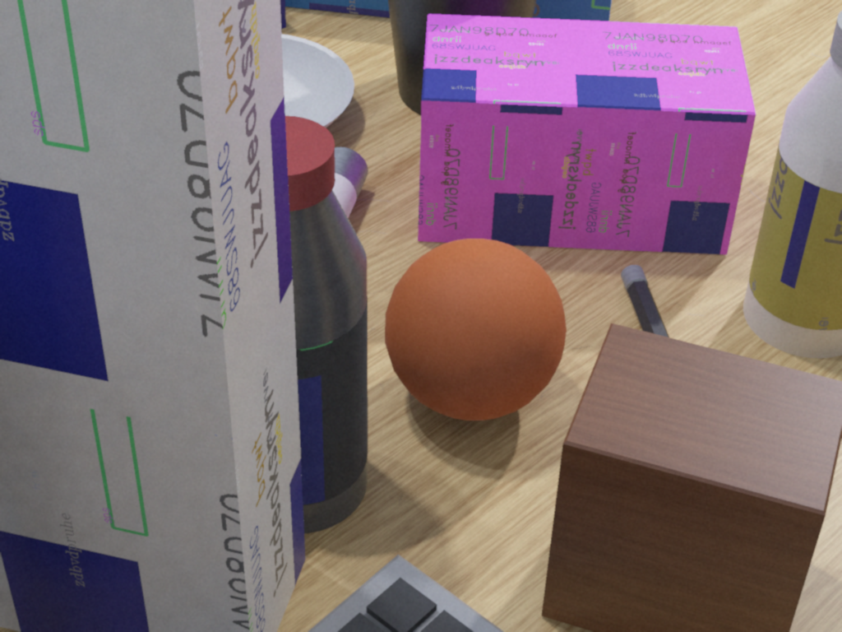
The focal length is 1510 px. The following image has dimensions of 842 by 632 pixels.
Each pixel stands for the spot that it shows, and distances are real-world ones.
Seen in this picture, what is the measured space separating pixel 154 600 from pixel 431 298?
0.143m

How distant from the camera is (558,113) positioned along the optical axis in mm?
598

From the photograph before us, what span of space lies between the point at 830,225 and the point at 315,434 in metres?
0.207

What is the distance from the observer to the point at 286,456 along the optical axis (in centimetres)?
46.3

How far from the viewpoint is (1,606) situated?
19.08 inches

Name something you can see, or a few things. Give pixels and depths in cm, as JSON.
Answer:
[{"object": "box", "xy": [583, 133], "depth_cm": 60.4}]

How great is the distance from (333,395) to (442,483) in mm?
77

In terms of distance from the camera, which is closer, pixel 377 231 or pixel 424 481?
pixel 424 481

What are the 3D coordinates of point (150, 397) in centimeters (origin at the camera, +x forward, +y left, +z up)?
(39.9, 7.1, -2.1)

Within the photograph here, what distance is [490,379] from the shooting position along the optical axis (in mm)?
528

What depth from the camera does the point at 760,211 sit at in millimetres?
666

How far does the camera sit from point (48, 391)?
40.8 centimetres

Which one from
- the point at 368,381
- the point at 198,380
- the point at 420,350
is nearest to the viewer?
the point at 198,380

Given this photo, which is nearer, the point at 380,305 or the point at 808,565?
the point at 808,565

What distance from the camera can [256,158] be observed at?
0.375 m

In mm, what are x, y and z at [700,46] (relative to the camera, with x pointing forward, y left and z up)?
(629, -116, 112)

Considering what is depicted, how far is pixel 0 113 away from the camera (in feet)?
1.137

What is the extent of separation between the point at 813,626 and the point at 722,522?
8.4 cm
